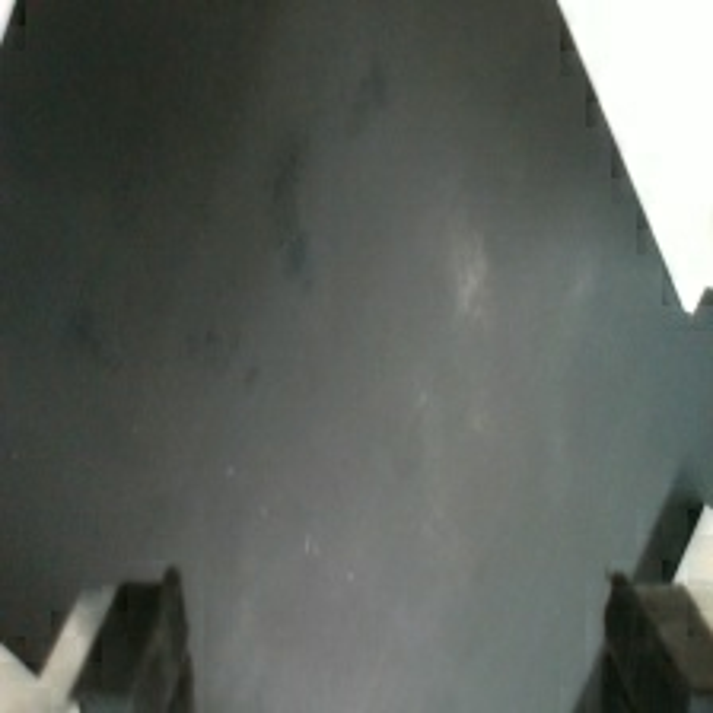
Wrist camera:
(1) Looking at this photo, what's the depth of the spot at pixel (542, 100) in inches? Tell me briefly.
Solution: Roughly 6.3 in from the viewpoint.
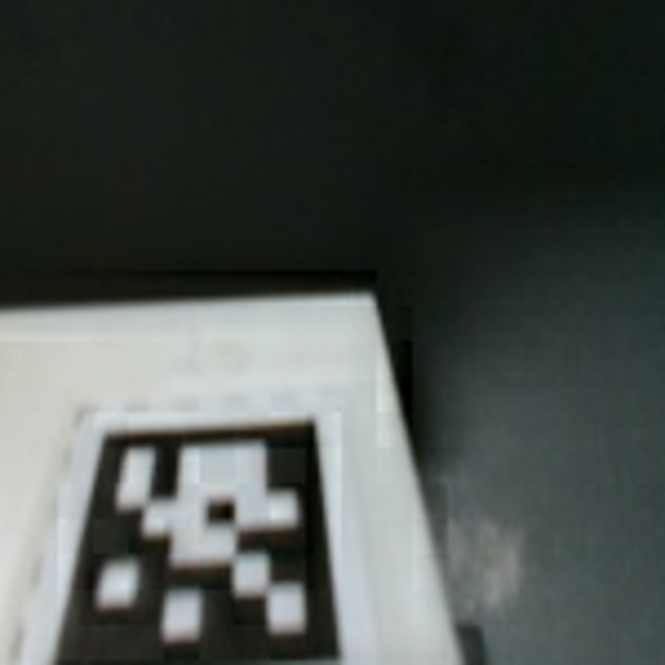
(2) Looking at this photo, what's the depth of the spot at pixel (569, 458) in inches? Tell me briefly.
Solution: Roughly 3.7 in from the viewpoint.
